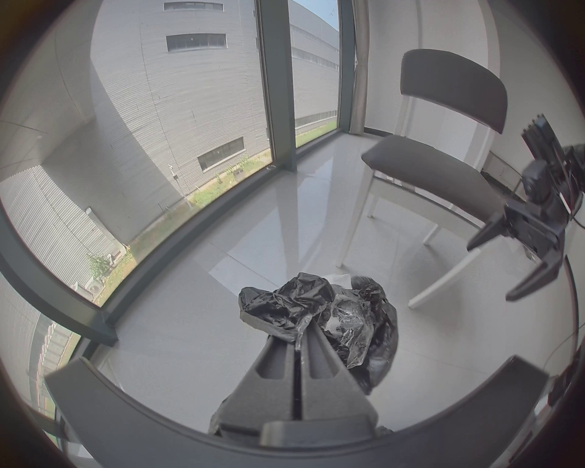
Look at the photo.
The picture puts the point at x=278, y=283 at a depth of 55.6 cm.
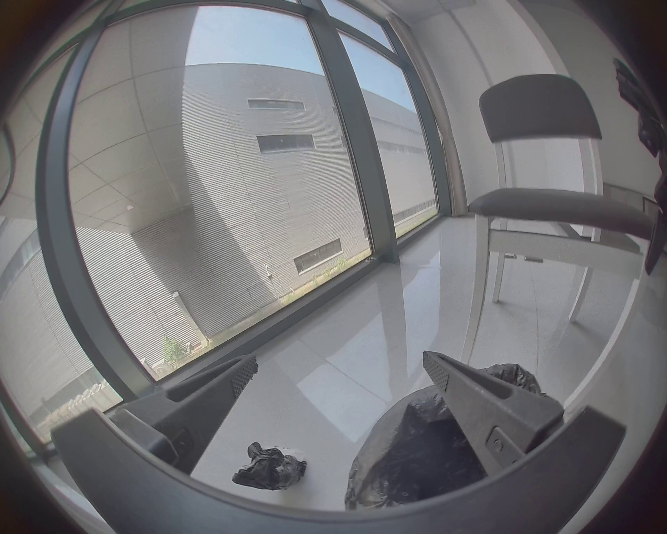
The picture puts the point at x=417, y=420 at a depth of 15.5 cm.
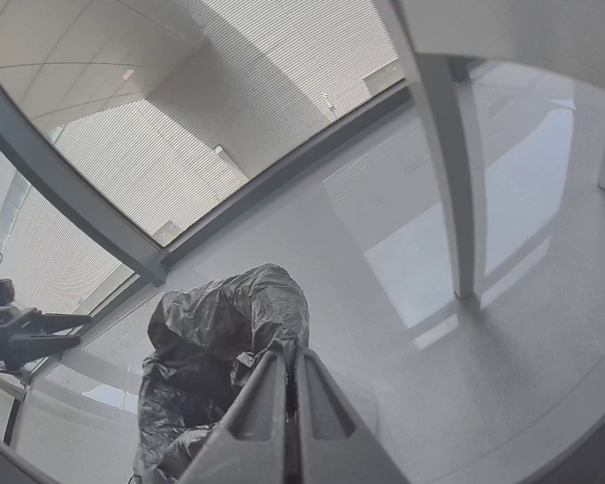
The picture puts the point at x=155, y=174 at a depth of 75.0 cm.
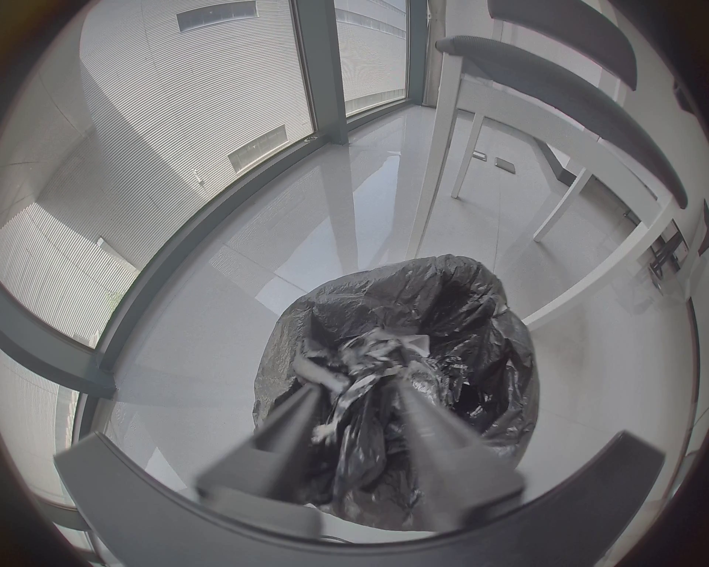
The picture puts the point at x=366, y=288 at a depth of 12.4 cm.
